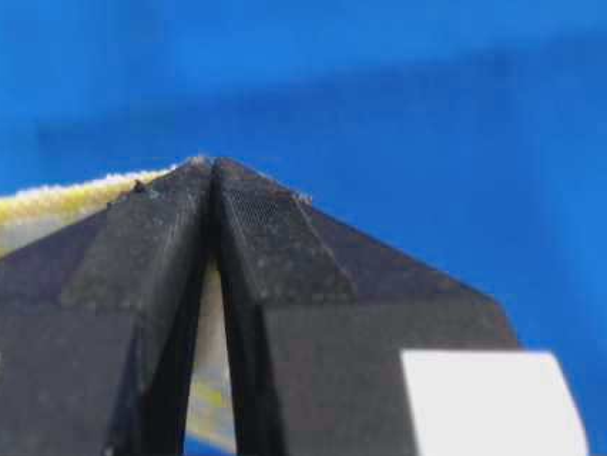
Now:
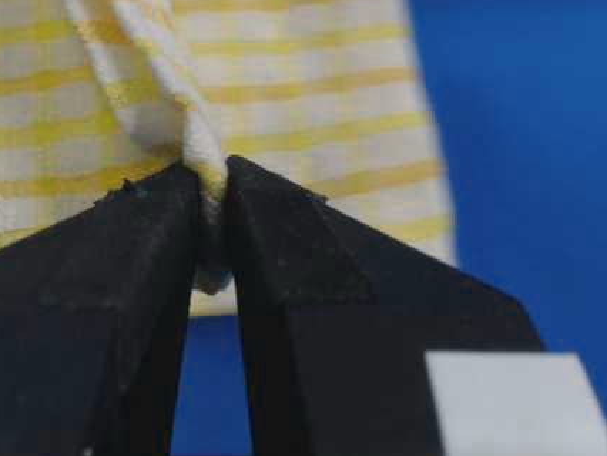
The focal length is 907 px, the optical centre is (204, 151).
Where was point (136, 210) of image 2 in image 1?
on the gripper
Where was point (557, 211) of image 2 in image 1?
out of view
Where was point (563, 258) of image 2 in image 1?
out of view
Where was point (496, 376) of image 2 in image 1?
on the gripper
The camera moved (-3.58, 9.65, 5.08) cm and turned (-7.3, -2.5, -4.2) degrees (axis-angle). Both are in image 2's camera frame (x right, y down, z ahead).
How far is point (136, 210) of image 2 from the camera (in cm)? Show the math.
Match in image 1: it moves with the camera, so can't triangulate
Estimated depth ≈ 11.3 cm
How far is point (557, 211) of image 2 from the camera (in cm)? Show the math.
Match in image 1: out of view, so can't triangulate
Estimated depth ≈ 22.7 cm
